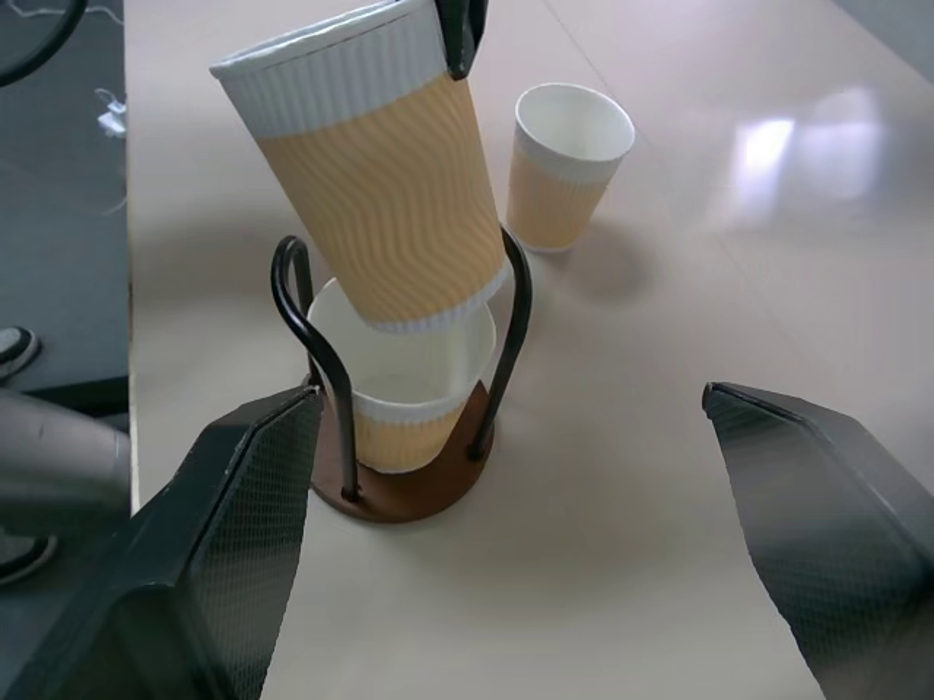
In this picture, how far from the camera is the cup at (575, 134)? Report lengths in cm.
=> 36.0 centimeters
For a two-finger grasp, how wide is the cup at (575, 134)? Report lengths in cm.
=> 6.0 centimeters
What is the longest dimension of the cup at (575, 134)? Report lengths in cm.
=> 9.9 centimeters
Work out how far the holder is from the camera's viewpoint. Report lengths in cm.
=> 27.8 centimeters
